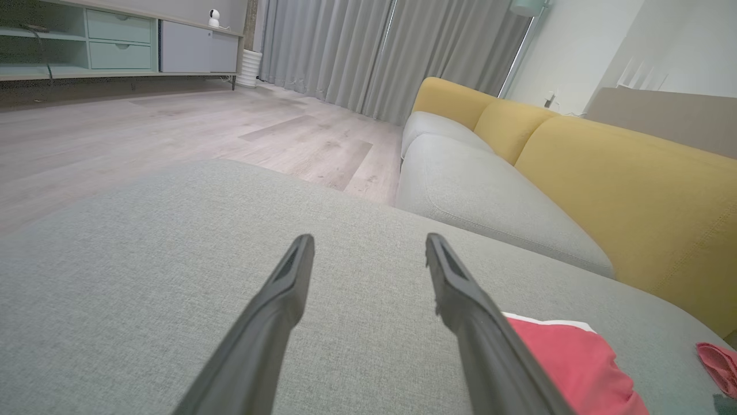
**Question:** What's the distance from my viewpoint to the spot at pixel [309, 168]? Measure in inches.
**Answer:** The photo places the spot at pixel [309, 168] at a depth of 61.4 inches.

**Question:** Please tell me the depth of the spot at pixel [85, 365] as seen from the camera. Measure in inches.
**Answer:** Relative to the camera, the spot at pixel [85, 365] sits at a depth of 7.3 inches.

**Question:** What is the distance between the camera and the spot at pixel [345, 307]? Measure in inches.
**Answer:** The z-distance from the camera to the spot at pixel [345, 307] is 11.0 inches.

